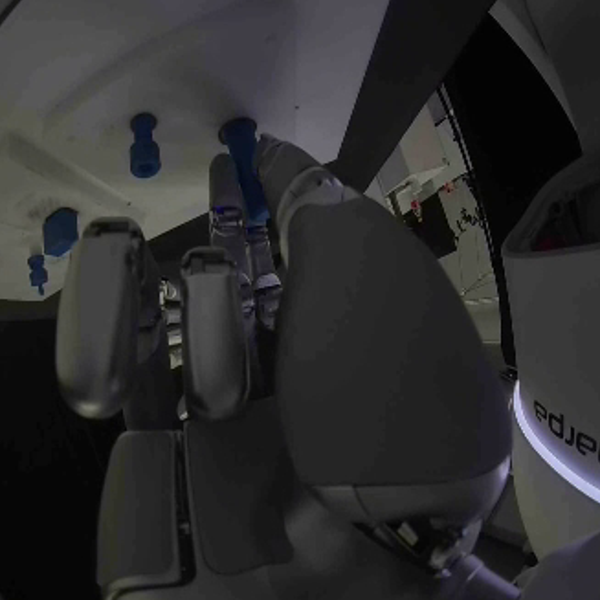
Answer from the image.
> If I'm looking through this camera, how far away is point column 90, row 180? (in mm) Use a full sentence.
Point column 90, row 180 appears at a camera distance of 99 mm.
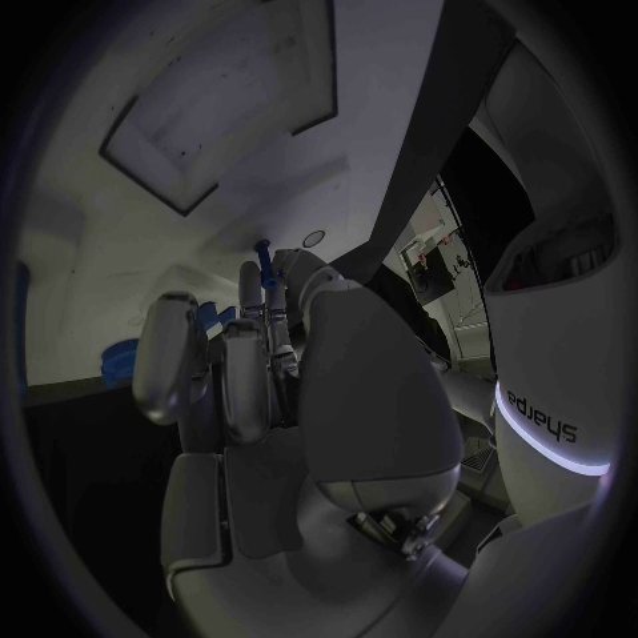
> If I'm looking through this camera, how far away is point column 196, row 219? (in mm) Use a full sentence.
Point column 196, row 219 appears at a camera distance of 77 mm.
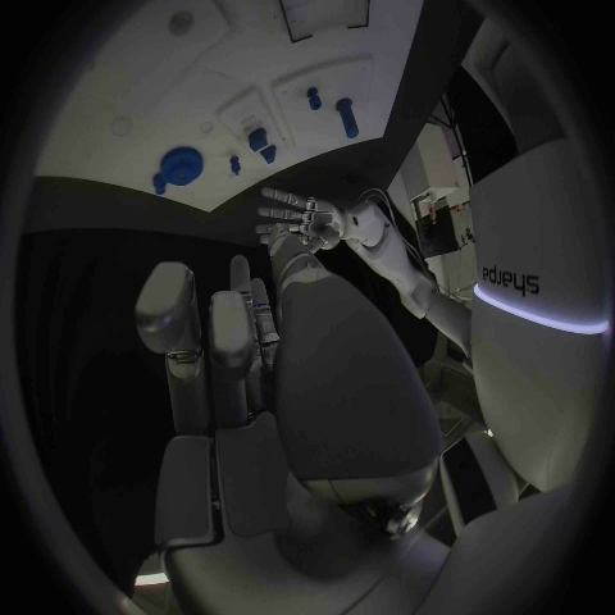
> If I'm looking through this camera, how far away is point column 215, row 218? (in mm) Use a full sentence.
Point column 215, row 218 appears at a camera distance of 375 mm.
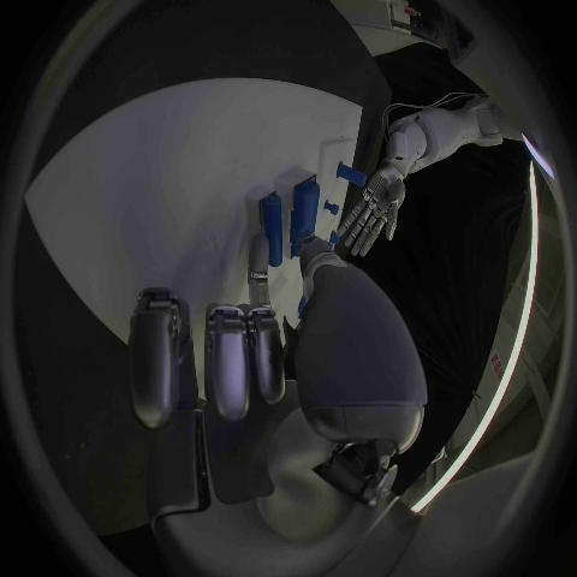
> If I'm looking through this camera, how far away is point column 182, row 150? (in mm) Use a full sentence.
Point column 182, row 150 appears at a camera distance of 68 mm.
